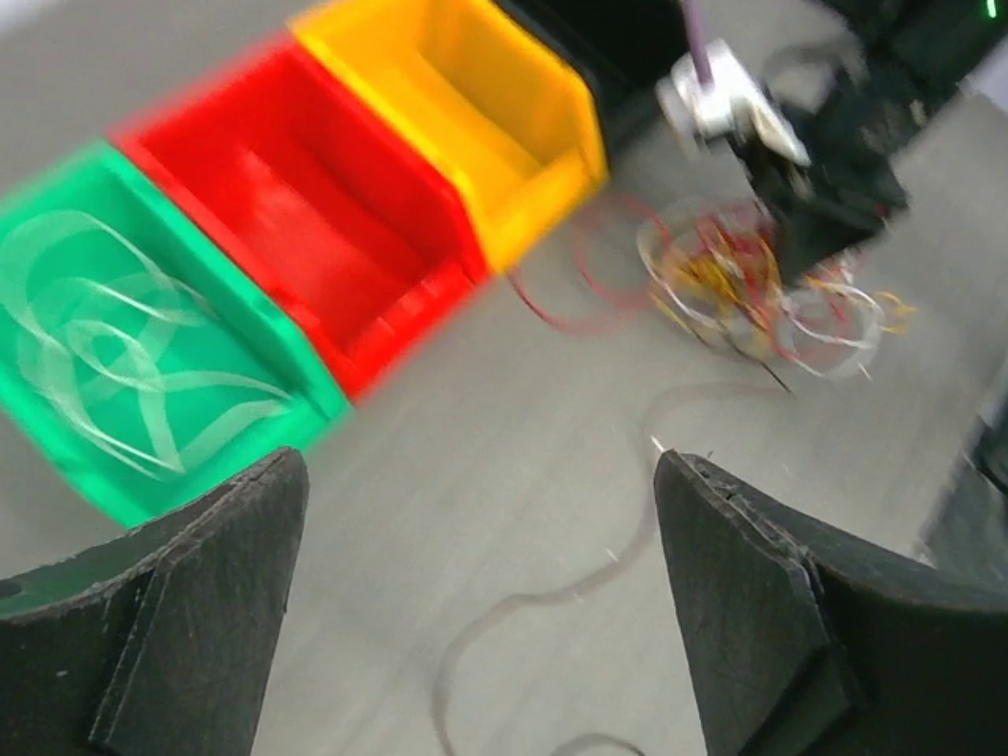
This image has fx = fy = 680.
> Camera-to-yellow bin at 473,90 range (cm)? No need to be exact.
49 cm
> the depth at the black bin at 618,38 (cm)? No need to be exact.
53 cm
> how long is the thing, the red bin at 325,205
[cm] No need to be exact.
18 cm
